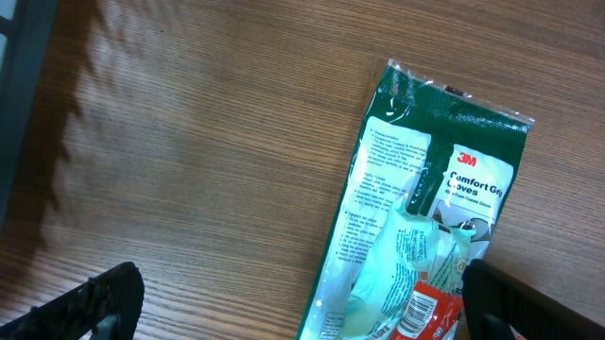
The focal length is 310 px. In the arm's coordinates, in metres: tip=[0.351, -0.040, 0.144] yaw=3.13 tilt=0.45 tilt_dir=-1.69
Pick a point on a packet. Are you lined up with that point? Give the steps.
Packet: pixel (436, 160)
Going straight down, the gripper lands at: (291, 211)
Offset right in the image ≈ 0.114 m
Offset up in the image ≈ 0.043 m
Image right, in the arm's axes = (cos(yaw), sin(yaw)) = (cos(3.13), sin(3.13)) = (-1.000, 0.012)
Image up, in the arm's axes = (-sin(yaw), cos(yaw)) = (-0.012, -1.000)
Move = offset right × image right + offset up × image up = 0.114 × (-1.000, 0.012) + 0.043 × (-0.012, -1.000) = (-0.115, -0.042) m
Goal = tip + move = (0.351, -0.040) + (-0.115, -0.042) = (0.236, -0.082) m
Length of the move = √((-0.115)² + (-0.042)²) = 0.122 m
Lined up (within 0.02 m)? 0.122 ≥ 0.02, so no
